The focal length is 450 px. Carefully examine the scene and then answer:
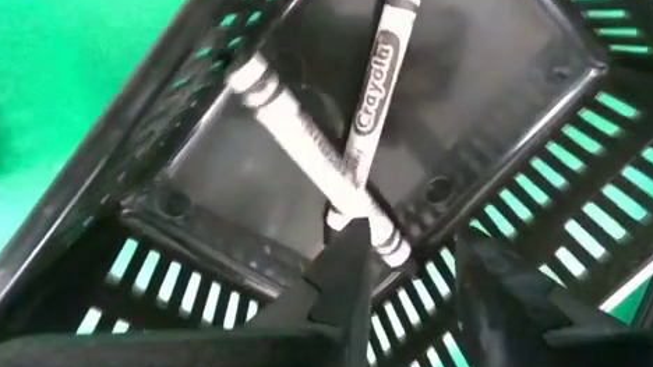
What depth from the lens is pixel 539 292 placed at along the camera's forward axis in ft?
0.23

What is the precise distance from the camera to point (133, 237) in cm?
13.8

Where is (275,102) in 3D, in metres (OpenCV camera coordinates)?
(-0.013, -0.021, 0.121)

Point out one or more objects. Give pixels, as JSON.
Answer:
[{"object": "black basket", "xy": [133, 140]}]

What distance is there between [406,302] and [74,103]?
0.12 meters

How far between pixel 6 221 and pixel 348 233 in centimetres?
10.7

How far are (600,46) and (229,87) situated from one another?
4.28 inches

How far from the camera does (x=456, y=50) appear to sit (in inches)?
4.95

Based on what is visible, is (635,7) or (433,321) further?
(433,321)

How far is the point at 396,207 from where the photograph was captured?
0.489ft

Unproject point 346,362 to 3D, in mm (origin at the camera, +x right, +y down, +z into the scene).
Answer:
(3, 24, 63)

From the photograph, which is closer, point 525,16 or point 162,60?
point 162,60

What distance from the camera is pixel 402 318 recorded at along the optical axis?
0.509ft

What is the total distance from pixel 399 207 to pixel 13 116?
0.11 meters

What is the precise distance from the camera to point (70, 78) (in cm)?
12.5

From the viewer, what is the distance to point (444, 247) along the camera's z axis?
15.1cm

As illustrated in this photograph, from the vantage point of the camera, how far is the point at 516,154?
141mm

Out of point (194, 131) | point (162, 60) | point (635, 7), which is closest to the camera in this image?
point (162, 60)
